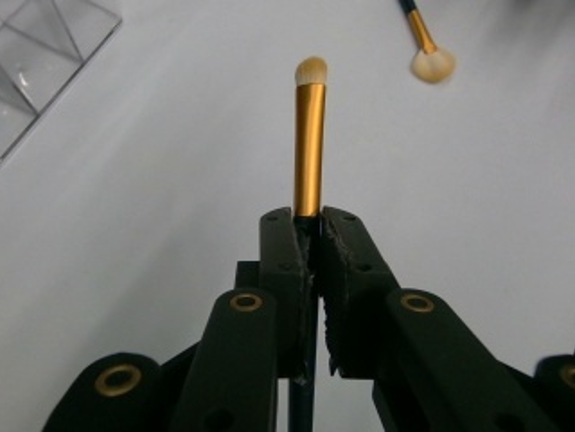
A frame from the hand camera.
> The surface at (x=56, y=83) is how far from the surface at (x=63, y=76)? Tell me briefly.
~0.6cm
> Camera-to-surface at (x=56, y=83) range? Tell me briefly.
The depth is 21.7cm.
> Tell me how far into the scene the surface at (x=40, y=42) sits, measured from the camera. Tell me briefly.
Estimated at 22.1cm.
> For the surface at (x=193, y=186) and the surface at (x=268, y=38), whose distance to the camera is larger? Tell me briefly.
The more distant is the surface at (x=268, y=38).
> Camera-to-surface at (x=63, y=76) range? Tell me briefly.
Maybe 21.9cm.
